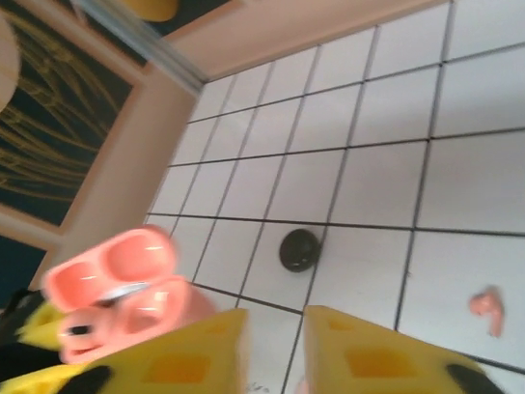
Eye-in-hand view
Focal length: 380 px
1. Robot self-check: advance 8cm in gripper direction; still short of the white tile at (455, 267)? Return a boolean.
True
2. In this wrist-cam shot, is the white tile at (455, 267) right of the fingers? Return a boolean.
True
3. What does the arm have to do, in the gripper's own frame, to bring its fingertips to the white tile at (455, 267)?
15.5cm right / 13.3cm down / 18.9cm forward
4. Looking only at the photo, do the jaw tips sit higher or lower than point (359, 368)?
Higher
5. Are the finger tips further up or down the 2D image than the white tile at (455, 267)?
Down
